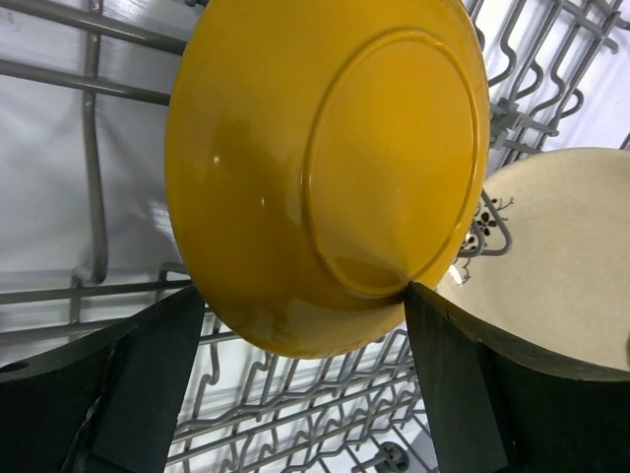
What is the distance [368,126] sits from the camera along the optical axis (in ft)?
0.373

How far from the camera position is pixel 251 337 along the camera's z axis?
13.0cm

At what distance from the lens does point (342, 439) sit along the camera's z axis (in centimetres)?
32.8

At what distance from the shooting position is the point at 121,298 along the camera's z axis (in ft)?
0.477

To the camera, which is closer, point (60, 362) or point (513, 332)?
point (60, 362)

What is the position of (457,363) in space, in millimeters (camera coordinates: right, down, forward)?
(34, 30, 93)

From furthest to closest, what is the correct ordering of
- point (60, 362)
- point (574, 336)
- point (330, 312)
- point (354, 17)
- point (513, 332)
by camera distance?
point (513, 332) > point (574, 336) > point (330, 312) > point (354, 17) > point (60, 362)

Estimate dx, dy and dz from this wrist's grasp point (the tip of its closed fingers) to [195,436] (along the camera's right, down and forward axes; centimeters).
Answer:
(-6.1, 8.8, 6.2)

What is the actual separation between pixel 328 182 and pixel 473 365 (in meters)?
0.060

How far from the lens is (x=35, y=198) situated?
0.114 m

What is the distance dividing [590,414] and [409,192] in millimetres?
93

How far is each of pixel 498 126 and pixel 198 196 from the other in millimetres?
187

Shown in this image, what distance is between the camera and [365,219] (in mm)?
125

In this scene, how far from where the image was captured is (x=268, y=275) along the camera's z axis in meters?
0.115

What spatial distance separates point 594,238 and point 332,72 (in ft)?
0.607

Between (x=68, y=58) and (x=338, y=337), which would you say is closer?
(x=68, y=58)

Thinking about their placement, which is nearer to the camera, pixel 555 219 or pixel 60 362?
pixel 60 362

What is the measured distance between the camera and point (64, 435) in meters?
0.067

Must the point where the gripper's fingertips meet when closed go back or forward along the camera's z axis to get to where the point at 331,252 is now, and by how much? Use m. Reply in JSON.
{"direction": "back", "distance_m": 0.029}

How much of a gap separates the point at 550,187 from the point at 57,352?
235 mm

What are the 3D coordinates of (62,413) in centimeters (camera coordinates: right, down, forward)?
(-4.4, 3.0, 6.6)

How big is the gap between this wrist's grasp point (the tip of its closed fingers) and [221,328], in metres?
0.056

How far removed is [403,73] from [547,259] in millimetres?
167

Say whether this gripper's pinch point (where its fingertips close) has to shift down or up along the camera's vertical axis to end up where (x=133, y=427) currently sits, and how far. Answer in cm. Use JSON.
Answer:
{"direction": "down", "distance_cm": 2.5}

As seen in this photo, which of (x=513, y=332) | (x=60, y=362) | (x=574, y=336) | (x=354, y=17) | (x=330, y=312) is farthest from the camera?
(x=513, y=332)

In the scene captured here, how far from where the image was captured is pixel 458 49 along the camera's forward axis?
0.125 metres

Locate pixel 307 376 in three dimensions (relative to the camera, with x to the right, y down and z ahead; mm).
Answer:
(-6, 87, 247)
